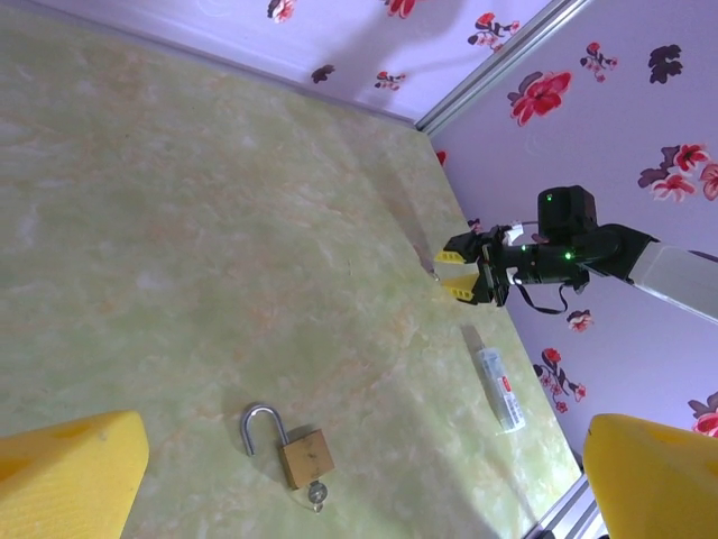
The distance between the lens and the padlock located at (304, 457) is 405 millimeters.
The distance between the lens and the point at (217, 469) is 368 millimeters.
The distance between the lens and the point at (140, 219) is 424 millimeters.
The distance between the lens and the small key located at (316, 493) is 413 millimeters.
